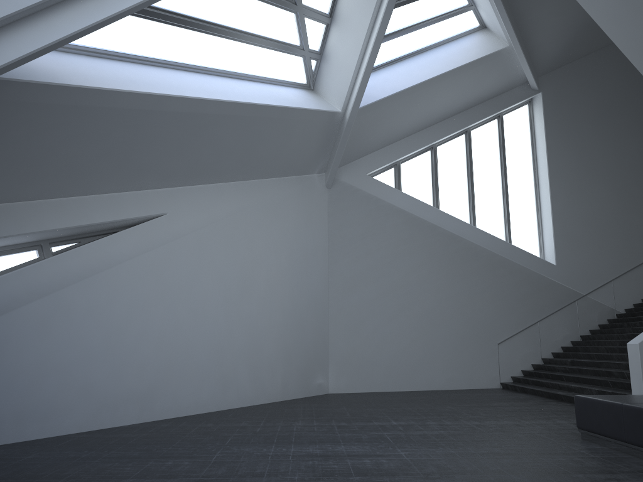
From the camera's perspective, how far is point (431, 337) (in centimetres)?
1580

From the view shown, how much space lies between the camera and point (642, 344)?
31.8 feet

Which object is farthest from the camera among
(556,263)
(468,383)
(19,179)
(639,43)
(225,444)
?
(556,263)

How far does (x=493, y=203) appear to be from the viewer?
59.1ft

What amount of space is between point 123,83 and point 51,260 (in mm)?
2834

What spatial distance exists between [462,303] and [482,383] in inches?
92.2

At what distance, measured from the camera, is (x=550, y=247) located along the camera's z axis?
17.9m

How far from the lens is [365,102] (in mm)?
14454

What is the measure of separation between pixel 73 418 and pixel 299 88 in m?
8.94

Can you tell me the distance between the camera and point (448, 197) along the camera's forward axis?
1752 cm

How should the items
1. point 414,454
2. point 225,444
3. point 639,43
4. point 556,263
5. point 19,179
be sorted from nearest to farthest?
1. point 414,454
2. point 225,444
3. point 19,179
4. point 639,43
5. point 556,263

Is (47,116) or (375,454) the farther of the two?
(47,116)

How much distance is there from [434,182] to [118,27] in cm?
1103

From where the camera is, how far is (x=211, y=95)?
32.6ft

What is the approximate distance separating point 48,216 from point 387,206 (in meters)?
9.83

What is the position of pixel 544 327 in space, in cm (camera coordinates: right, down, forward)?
(683, 264, 1704)

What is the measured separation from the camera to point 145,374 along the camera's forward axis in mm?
9344

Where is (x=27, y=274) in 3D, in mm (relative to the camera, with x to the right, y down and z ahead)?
(-4122, 471, 7802)

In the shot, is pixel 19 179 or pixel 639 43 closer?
pixel 19 179

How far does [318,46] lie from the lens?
1325cm

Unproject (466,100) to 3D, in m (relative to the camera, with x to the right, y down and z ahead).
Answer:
(4.45, -4.32, 17.13)

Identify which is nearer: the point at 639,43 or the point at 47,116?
the point at 47,116

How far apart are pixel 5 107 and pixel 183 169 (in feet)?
12.6
